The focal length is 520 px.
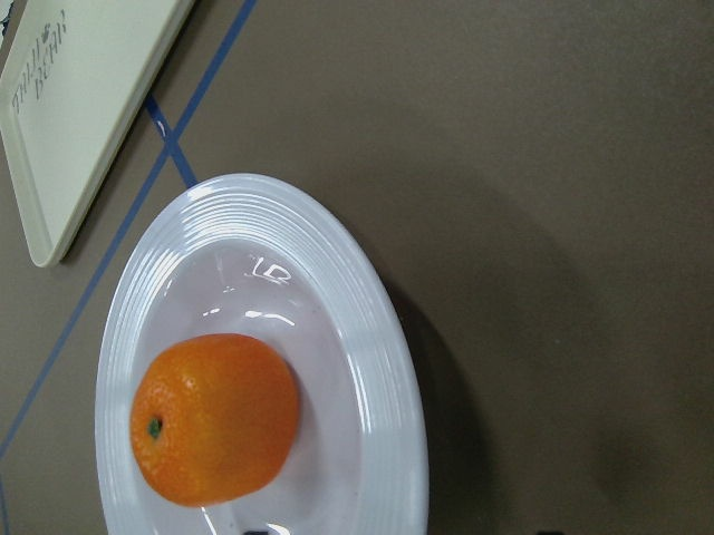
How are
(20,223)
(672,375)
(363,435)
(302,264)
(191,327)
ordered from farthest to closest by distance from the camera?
1. (20,223)
2. (191,327)
3. (302,264)
4. (363,435)
5. (672,375)

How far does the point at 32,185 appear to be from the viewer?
1.591 feet

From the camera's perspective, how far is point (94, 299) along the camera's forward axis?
391 mm

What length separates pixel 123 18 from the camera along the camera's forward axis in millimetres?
386

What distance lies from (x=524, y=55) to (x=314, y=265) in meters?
0.107

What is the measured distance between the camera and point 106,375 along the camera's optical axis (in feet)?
0.947

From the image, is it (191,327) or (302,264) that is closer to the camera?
(302,264)

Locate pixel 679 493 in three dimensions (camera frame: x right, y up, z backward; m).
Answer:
(0.090, -0.064, -0.144)

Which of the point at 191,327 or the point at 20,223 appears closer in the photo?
the point at 191,327

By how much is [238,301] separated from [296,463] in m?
0.077

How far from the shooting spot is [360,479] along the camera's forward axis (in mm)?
175

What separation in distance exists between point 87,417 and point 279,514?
0.236m

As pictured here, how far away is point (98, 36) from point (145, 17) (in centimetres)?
7.8

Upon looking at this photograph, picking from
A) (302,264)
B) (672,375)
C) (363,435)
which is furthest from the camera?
(302,264)

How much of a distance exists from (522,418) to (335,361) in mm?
73

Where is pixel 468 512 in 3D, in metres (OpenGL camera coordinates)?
(0.039, -0.088, -0.185)

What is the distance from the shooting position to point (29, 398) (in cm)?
46.3

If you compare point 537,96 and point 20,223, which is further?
point 20,223

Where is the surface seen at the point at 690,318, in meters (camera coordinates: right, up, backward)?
(0.094, -0.015, -0.145)

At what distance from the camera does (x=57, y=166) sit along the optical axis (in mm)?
452

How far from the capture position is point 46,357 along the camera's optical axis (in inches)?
17.44

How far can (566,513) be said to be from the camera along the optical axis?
16.3 centimetres

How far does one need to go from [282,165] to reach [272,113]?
0.031 metres
